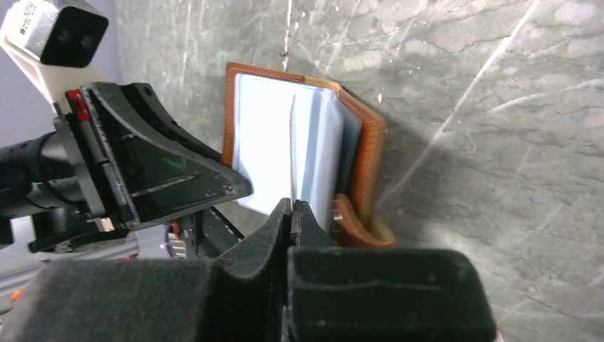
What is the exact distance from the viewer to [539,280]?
12.1cm

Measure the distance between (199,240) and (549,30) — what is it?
0.38 metres

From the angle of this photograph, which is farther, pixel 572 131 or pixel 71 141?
pixel 71 141

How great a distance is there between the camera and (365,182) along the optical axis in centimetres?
16.9

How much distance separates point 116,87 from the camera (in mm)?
212

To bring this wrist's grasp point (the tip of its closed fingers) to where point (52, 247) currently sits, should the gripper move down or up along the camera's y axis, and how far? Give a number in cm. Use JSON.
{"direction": "down", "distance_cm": 6.5}

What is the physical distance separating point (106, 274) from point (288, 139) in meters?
0.15

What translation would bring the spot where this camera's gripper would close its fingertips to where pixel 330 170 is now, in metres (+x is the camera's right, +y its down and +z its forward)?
(0.018, -0.018, 0.022)

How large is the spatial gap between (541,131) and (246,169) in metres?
0.17

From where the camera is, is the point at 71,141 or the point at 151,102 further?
the point at 151,102

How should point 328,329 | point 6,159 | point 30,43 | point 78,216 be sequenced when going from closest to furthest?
point 328,329
point 30,43
point 6,159
point 78,216

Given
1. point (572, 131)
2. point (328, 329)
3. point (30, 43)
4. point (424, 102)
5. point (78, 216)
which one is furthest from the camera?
point (78, 216)

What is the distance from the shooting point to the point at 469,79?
0.421ft

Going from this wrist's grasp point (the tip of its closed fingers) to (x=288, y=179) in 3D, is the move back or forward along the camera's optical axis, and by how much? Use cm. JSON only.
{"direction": "forward", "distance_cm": 4.5}

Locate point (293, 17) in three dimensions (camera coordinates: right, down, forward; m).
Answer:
(-0.009, -0.100, 0.202)

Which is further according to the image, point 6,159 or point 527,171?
point 6,159

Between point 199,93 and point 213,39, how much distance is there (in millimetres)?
65

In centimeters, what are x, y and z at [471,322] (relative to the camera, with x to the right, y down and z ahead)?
(1.6, 1.4, 2.9)

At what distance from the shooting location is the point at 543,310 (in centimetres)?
12.2

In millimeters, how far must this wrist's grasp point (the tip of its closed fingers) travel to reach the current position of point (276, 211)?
26

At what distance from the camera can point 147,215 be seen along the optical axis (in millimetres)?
218

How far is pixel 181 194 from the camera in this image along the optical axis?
0.740 feet

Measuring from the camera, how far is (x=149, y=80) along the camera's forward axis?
0.46 metres

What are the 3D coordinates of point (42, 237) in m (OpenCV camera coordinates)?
(-0.287, 0.074, 0.331)

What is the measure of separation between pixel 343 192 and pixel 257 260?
108 millimetres

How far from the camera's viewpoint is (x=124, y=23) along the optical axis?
1.679 ft

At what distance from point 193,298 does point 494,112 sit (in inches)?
5.19
